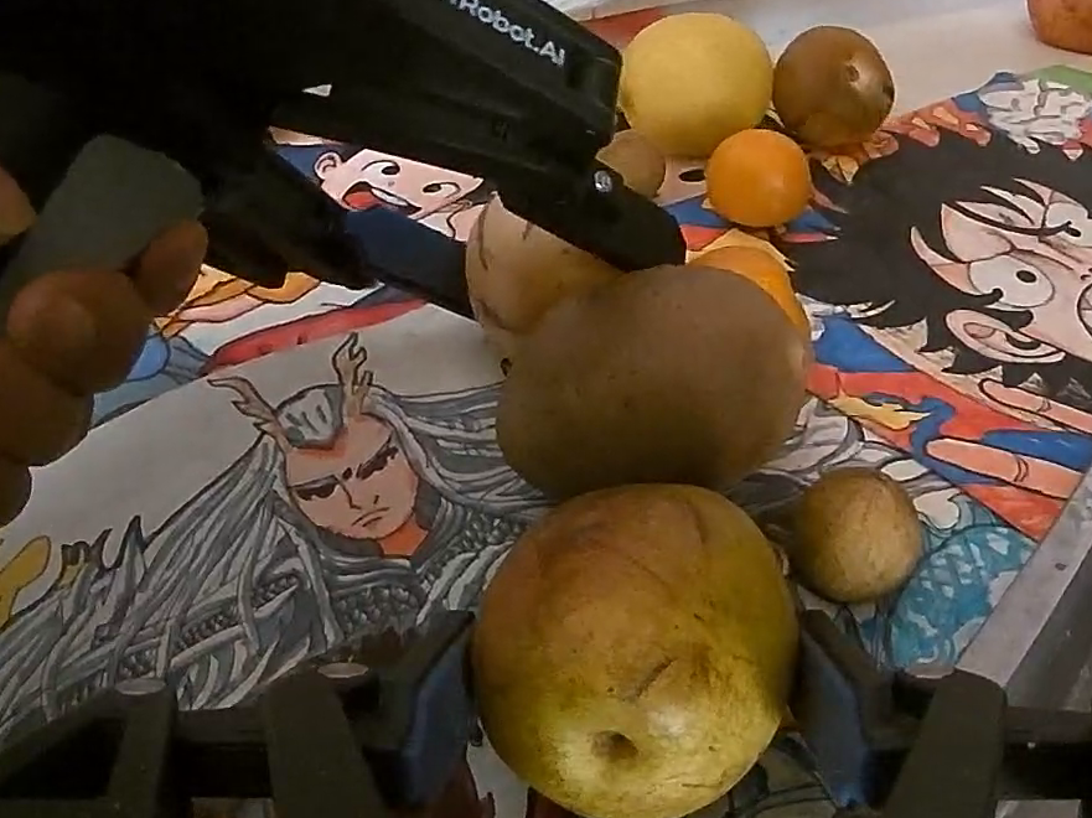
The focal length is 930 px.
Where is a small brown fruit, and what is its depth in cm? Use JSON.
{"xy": [855, 536], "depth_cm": 17.5}
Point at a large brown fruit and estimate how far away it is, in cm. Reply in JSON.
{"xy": [653, 381], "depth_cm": 17.6}
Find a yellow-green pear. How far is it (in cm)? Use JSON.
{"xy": [638, 653], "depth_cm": 11.2}
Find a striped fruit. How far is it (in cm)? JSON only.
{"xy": [521, 281], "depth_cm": 21.7}
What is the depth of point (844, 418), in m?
0.23
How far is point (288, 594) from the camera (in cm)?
18.5
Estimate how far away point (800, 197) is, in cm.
29.1
